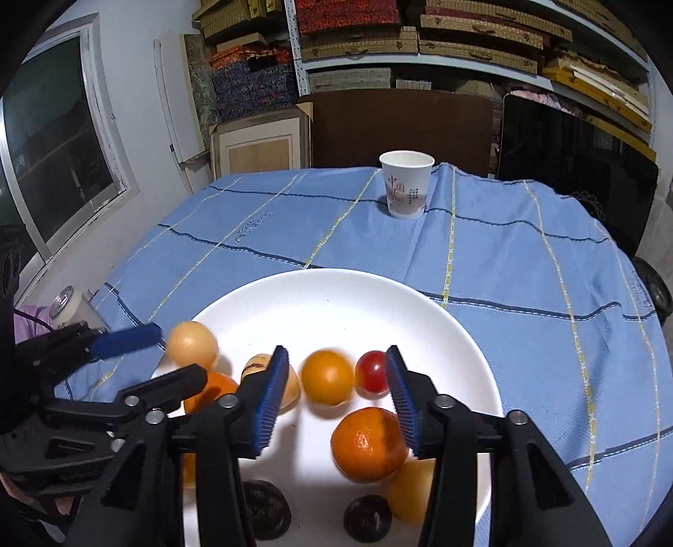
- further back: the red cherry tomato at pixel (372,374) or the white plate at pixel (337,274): The white plate.
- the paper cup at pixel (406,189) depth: 0.31 m.
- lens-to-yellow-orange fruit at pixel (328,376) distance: 0.15 m.
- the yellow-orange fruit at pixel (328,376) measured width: 0.03 m.
